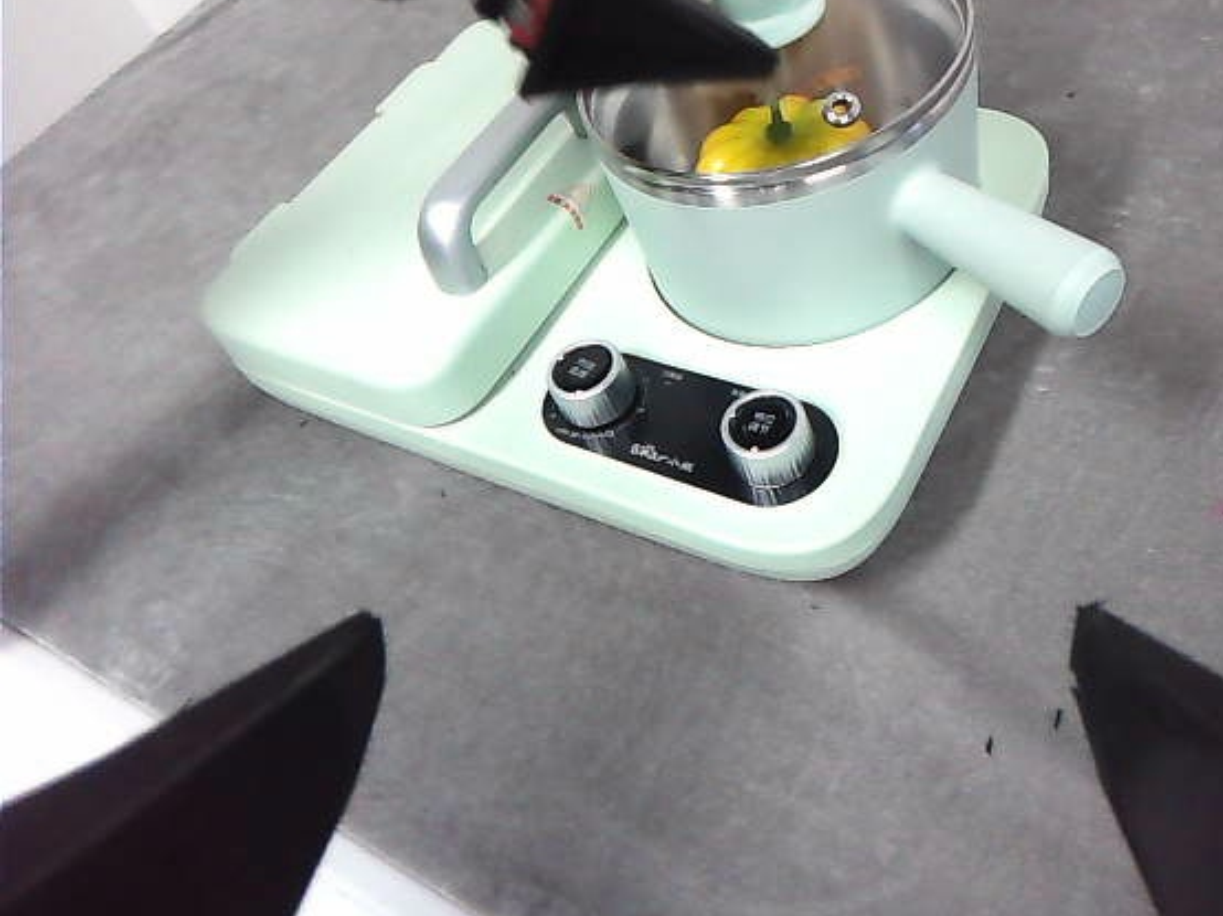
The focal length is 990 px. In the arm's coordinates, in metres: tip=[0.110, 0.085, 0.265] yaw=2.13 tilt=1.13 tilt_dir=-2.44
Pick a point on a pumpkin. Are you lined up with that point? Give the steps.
Pumpkin: at (778, 135)
Spot straight below the gripper: below the picture
Gap right in the picture ≈ -0.013 m
Gap up in the picture ≈ 0.297 m
Picture right, in the arm's axes = (cos(yaw), sin(yaw)) = (cos(2.13), sin(2.13)) = (-0.531, 0.848)
Picture up, in the arm's axes = (-sin(yaw), cos(yaw)) = (-0.848, -0.531)
Move = gap right × picture right + gap up × picture up = -0.013 × (-0.531, 0.848) + 0.297 × (-0.848, -0.531) = (-0.245, -0.169) m
Goal = tip + move = (0.110, 0.085) + (-0.245, -0.169) = (-0.135, -0.084) m
Length of the move = √((-0.245)² + (-0.169)²) = 0.298 m
Lined up (within 0.02 m)? 0.298 ≥ 0.02, so no
